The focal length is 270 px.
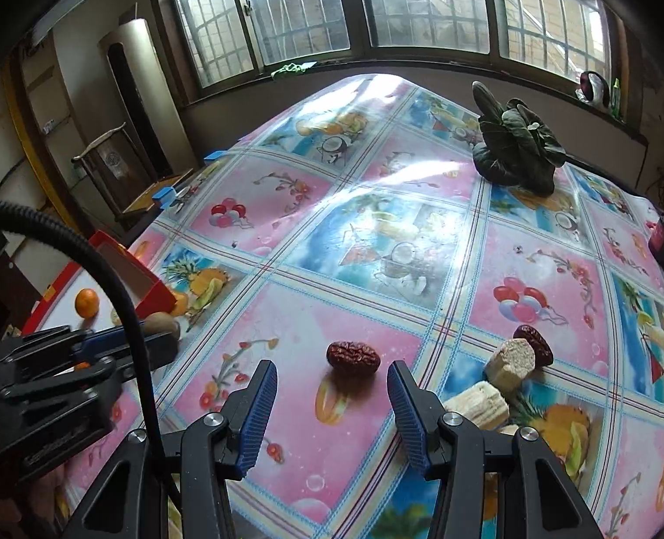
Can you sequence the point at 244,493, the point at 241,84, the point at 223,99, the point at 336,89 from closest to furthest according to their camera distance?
1. the point at 244,493
2. the point at 336,89
3. the point at 241,84
4. the point at 223,99

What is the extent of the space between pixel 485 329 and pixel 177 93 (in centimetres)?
219.7

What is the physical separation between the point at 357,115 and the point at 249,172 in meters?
0.18

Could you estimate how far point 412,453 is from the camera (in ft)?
0.23

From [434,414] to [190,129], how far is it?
7.056ft

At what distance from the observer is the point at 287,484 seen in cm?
10.7

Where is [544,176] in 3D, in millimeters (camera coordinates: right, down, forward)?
(268, -128, 248)

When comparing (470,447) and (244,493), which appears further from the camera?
(244,493)

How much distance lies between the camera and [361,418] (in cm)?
12.9

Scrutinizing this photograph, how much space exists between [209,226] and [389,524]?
313 millimetres

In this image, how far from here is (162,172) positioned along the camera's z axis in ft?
4.97

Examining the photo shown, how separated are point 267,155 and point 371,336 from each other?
0.27 m

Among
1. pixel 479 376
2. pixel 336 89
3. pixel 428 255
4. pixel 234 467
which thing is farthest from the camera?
pixel 336 89

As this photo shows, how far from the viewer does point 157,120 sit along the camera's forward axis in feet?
4.24

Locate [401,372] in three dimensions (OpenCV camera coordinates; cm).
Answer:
(2.9, 4.1, 10.2)

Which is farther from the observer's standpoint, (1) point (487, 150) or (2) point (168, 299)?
(1) point (487, 150)

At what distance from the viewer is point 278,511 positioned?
95mm

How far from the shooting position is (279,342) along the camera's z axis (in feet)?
0.56

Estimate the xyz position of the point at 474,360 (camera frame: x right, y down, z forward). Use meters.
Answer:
(0.086, 0.053, 0.140)

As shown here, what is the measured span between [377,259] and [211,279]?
0.486ft

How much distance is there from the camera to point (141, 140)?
1307 millimetres

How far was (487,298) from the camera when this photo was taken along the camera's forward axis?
167 millimetres

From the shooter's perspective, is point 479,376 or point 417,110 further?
point 417,110
